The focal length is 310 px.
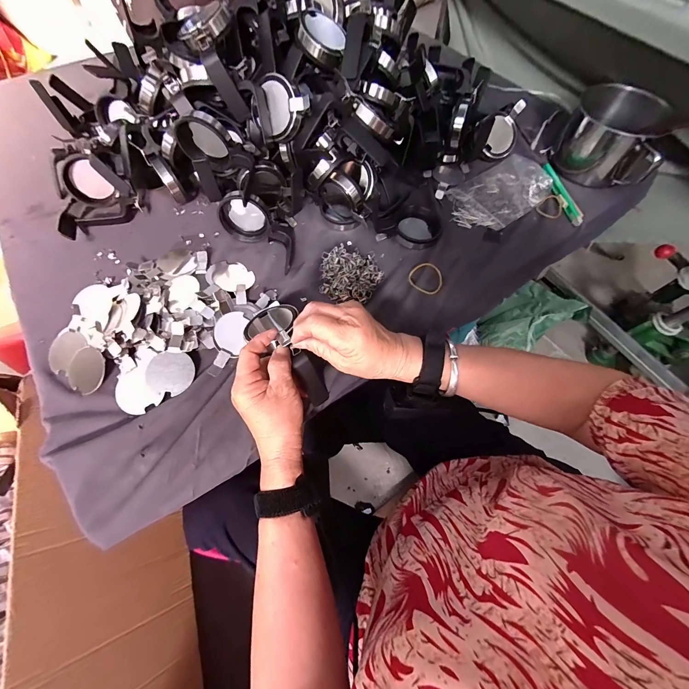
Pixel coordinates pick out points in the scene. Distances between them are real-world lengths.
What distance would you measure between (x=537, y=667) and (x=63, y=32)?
2688 mm

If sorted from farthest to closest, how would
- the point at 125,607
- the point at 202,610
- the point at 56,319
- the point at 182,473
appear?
the point at 202,610 → the point at 125,607 → the point at 56,319 → the point at 182,473

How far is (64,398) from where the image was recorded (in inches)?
14.21

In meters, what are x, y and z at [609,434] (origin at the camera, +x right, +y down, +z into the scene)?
(0.229, 0.078, 0.265)

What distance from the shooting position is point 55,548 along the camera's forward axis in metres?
0.435

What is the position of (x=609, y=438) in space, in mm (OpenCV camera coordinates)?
(229, 81, 265)

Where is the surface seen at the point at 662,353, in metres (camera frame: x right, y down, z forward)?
(0.809, 0.024, 0.781)

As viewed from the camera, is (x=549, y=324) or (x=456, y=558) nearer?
(x=456, y=558)

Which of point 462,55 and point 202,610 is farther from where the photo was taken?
point 462,55

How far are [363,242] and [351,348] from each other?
249 millimetres

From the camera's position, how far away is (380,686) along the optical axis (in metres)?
0.208

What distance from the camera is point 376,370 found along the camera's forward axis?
1.001ft

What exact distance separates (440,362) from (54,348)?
467 mm

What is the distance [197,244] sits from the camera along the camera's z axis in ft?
1.528

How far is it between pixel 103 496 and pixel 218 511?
11.9 cm

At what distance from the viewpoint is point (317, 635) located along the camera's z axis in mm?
242

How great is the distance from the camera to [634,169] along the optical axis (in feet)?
1.570

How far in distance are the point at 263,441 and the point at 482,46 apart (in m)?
0.920

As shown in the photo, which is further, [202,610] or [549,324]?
[549,324]

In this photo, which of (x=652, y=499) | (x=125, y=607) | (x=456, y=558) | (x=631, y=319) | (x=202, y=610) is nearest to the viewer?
(x=652, y=499)

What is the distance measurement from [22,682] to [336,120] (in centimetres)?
76.9

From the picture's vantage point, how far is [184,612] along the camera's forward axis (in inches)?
20.36

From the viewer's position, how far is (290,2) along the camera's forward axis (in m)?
0.397
